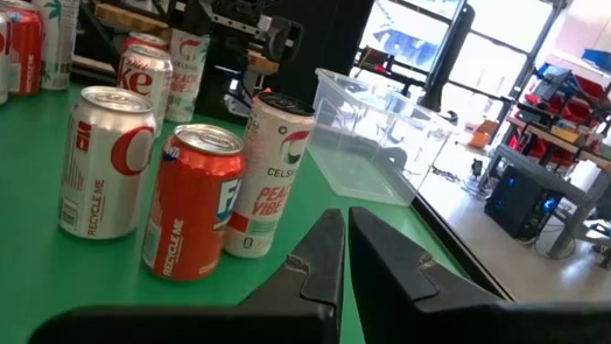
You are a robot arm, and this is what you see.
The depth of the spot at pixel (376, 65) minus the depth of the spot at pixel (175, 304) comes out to 3196 millimeters.
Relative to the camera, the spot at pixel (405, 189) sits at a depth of 613 millimeters.
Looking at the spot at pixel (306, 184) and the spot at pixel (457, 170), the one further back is the spot at pixel (457, 170).
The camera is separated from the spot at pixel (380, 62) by 3507 millimeters.
